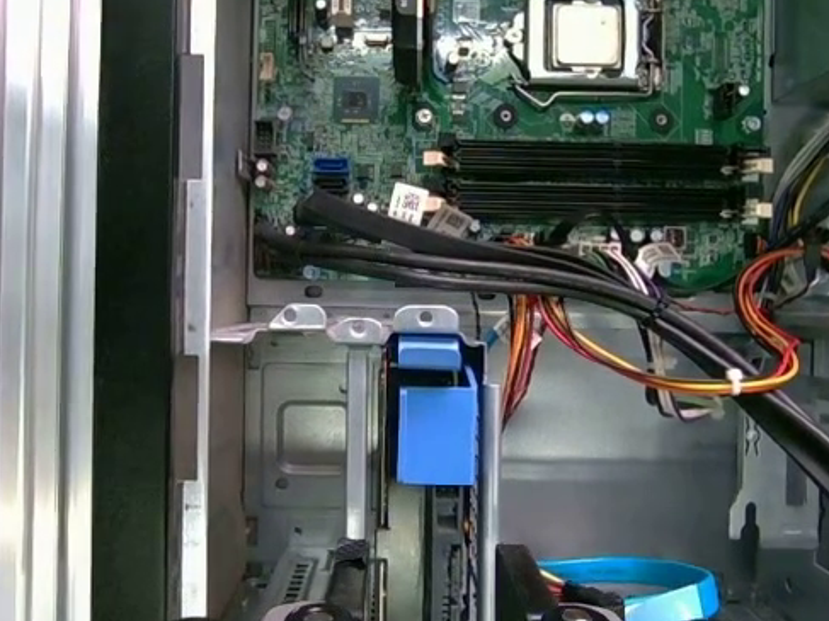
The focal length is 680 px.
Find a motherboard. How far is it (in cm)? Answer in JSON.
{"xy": [491, 63], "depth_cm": 31.9}
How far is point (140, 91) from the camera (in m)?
0.16
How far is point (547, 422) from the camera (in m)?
0.34
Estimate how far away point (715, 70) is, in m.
0.32
